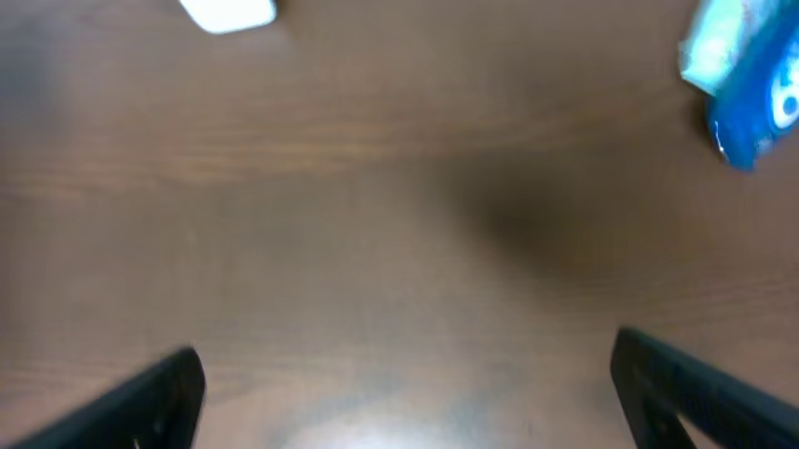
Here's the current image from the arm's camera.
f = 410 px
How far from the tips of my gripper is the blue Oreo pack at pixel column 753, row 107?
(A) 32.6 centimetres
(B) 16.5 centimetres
A

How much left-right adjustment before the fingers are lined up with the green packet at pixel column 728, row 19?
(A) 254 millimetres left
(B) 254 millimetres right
B

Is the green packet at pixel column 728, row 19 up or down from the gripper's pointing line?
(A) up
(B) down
A

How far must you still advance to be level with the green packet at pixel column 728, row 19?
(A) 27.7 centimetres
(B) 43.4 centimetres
A

